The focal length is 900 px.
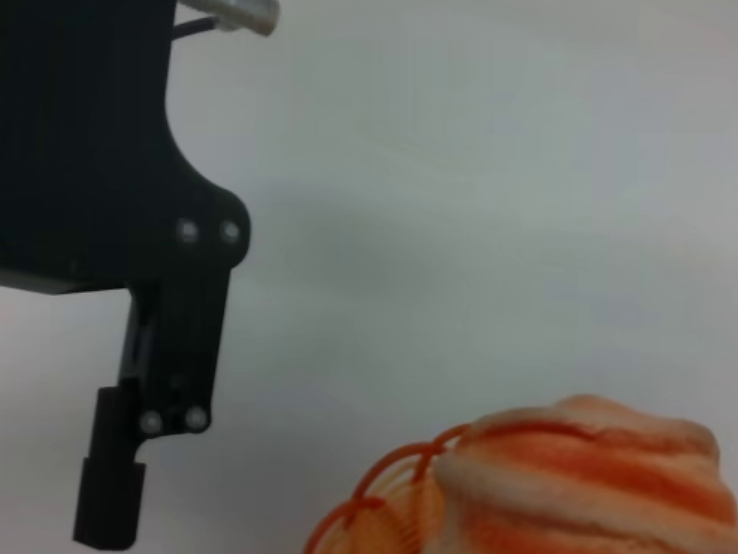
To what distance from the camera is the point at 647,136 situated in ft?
1.526

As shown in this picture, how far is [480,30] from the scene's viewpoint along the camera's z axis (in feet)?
1.631

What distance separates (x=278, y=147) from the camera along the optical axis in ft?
1.368

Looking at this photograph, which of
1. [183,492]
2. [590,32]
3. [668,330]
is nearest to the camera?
[183,492]

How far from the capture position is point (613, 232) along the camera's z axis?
1.374ft

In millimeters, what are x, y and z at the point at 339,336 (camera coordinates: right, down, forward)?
(-12, 24, 357)

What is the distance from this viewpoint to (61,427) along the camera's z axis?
31.4 centimetres

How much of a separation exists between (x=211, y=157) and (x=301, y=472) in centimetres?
15.7

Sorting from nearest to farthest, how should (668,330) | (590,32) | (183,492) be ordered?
(183,492)
(668,330)
(590,32)

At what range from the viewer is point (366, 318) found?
365 mm

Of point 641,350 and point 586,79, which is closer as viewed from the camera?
point 641,350

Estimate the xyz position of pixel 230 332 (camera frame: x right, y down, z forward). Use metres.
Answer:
(-0.054, 0.021, 0.350)

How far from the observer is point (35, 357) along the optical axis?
1.079 feet

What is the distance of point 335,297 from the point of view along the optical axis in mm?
368

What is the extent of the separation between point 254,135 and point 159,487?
17.8cm

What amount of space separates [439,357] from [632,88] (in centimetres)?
21.6

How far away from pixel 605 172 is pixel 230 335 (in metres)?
0.207

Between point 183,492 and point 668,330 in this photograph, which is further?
point 668,330

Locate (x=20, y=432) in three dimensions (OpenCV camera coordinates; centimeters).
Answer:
(-12.0, 5.3, 31.0)

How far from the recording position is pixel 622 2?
1.761ft

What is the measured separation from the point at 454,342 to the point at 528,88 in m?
0.171

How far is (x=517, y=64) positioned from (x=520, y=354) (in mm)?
186
